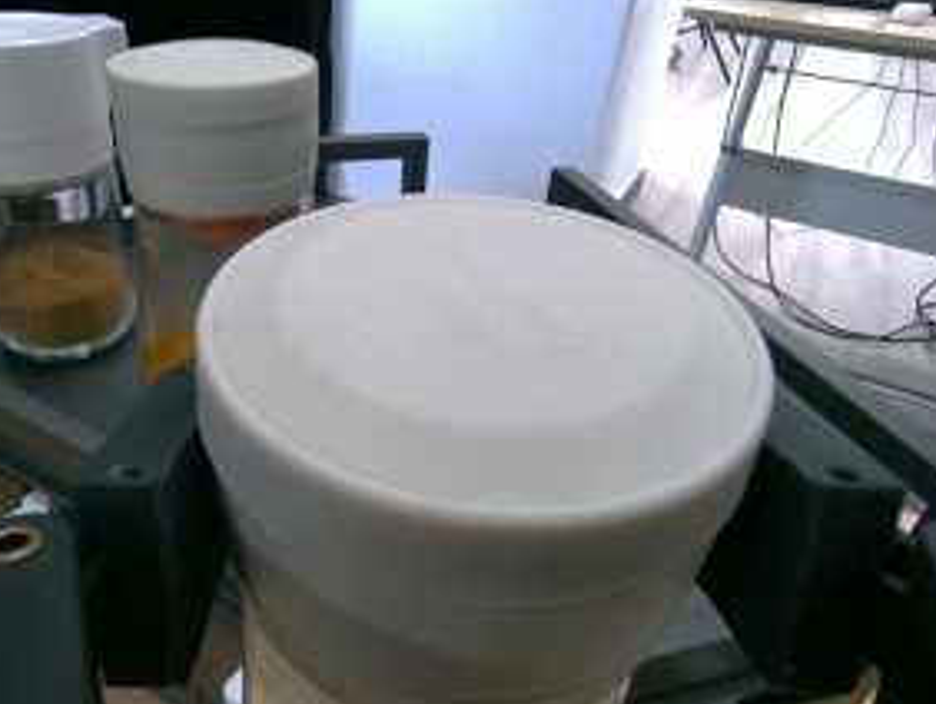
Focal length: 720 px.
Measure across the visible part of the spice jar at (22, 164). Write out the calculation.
Actual size ≈ 13.0 cm
Opposite edges: (17, 16), (30, 358)
Apparent size = sqrt((30 - 17)^2 + (358 - 16)^2) = 342 px
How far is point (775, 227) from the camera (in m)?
2.171
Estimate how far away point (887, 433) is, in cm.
21.0
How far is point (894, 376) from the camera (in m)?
1.622
